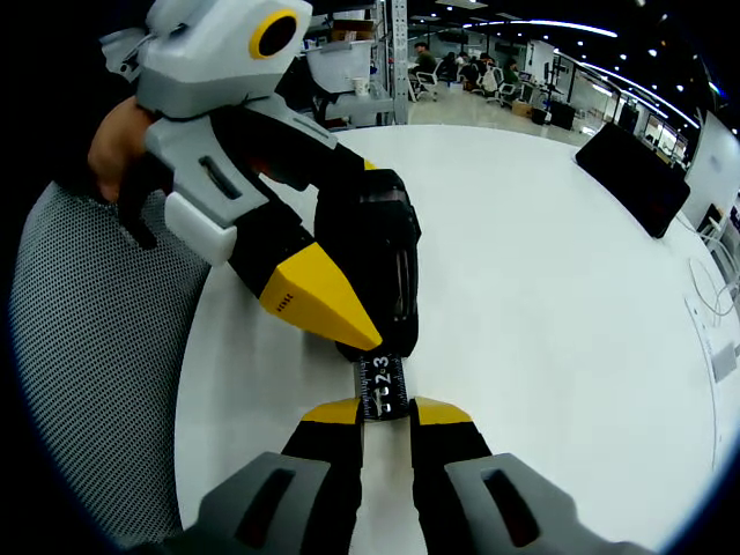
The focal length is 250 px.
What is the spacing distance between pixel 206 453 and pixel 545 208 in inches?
14.73

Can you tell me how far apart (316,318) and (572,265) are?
0.710 ft

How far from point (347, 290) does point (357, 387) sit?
0.210ft

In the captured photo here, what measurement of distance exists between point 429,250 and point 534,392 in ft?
0.42

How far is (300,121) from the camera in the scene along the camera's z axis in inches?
4.87

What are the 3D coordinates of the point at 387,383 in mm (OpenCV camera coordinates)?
(4, 50, 118)

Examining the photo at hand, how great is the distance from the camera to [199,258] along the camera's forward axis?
0.20 m

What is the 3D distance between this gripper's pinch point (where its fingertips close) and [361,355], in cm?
2.8

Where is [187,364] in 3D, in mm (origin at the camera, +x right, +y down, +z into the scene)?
(-145, 60, 136)

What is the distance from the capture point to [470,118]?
262.5 cm

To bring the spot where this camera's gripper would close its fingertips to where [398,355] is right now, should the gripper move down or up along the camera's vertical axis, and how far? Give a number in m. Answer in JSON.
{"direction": "up", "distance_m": 0.025}

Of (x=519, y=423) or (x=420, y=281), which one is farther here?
(x=420, y=281)

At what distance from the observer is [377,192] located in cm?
9.9

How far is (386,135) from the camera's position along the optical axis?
13.76 inches

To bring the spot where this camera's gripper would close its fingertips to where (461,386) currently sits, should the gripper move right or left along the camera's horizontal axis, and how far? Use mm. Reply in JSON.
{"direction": "right", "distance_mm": 42}

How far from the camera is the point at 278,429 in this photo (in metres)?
0.11

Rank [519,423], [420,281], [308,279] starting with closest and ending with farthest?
[308,279] → [519,423] → [420,281]

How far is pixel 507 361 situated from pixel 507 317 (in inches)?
1.24

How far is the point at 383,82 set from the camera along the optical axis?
966mm

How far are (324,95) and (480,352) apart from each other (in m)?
0.96

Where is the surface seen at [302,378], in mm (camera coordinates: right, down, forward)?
(-45, 55, 133)

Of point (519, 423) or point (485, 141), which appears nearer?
point (519, 423)

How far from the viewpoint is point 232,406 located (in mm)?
121

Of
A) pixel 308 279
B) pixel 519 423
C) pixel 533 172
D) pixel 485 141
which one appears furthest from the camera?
pixel 485 141

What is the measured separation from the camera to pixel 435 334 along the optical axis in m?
0.14

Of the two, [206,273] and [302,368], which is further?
[206,273]

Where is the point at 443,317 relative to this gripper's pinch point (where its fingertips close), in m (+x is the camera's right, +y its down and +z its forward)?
(0.037, -0.041, 0.027)
